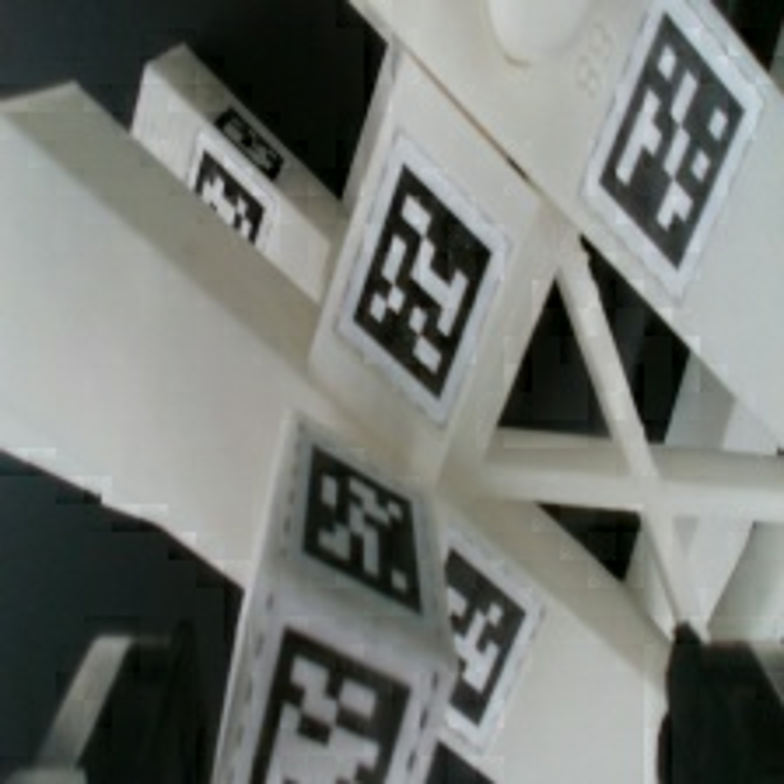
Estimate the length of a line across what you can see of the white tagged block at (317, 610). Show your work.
True size ≈ 3.1 cm
Endpoints: (247, 599), (447, 632)
Size in pixels = sqrt((447 - 247)^2 + (632 - 599)^2) = 203 px
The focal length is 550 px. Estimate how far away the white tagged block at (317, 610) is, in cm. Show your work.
Distance = focal length * true size / size in pixels = 550 * 3.1 / 203 = 8.4 cm
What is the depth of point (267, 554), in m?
0.080
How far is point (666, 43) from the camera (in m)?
0.101
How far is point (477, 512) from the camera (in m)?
0.122
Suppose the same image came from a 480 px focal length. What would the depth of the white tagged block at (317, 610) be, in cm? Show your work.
Distance = focal length * true size / size in pixels = 480 * 3.1 / 203 = 7.3 cm
